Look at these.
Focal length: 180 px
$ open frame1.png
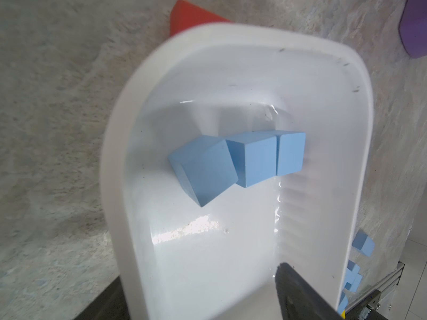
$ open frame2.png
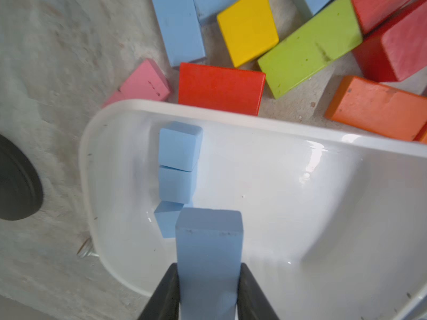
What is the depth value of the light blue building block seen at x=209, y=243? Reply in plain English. It's roughly 0.075 meters from the lens.
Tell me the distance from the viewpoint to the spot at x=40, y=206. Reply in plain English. 0.223 meters.
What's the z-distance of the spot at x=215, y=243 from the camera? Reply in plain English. 0.075 meters.
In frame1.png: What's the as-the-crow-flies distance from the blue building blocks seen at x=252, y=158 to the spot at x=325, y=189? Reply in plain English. Best guess: 0.095 meters.
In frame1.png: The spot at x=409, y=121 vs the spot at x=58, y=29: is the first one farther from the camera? Yes
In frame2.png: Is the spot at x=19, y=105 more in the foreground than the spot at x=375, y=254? No
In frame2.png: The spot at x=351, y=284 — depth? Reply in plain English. Roughly 0.143 meters from the viewpoint.
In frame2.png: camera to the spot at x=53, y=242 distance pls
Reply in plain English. 0.247 meters.
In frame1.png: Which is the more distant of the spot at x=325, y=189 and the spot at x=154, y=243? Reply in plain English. Looks like the spot at x=325, y=189.
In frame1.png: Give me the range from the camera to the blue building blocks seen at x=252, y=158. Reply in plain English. Somewhere near 0.109 meters.
